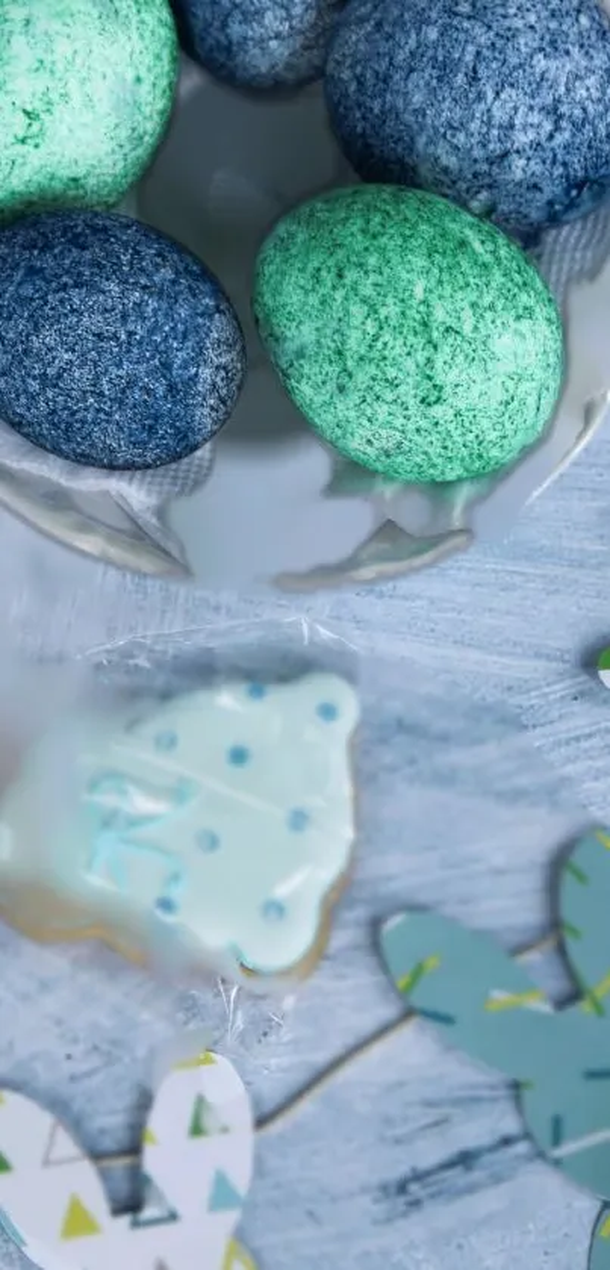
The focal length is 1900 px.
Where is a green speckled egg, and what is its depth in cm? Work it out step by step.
Position in the image: (409, 333)
Edges: (279, 224), (536, 436)
Apparent span = sqrt((536 - 279)^2 + (436 - 224)^2) = 333 px
Physical span ≈ 5.4 cm
Depth = focal length * physical span / apparent span = 1900 * 5.4 / 333 = 30.8 cm
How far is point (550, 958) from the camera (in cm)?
36.2
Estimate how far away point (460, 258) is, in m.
0.306
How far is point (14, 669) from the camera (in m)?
0.363
